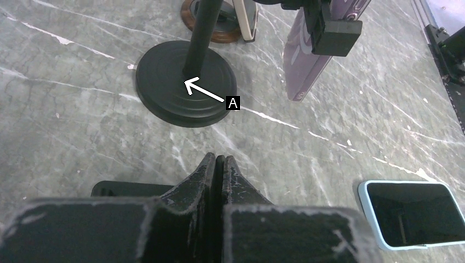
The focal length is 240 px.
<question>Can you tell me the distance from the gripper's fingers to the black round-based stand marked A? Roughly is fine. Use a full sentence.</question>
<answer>The gap from the gripper tips to the black round-based stand marked A is around 13 cm.</answer>
